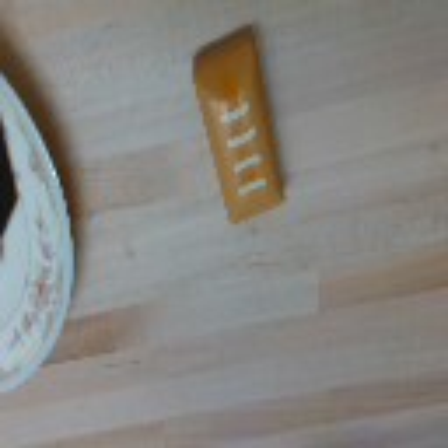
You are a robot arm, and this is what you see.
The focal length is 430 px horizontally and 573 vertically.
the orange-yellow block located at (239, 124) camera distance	30.1 cm
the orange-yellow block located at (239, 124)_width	4.4 cm
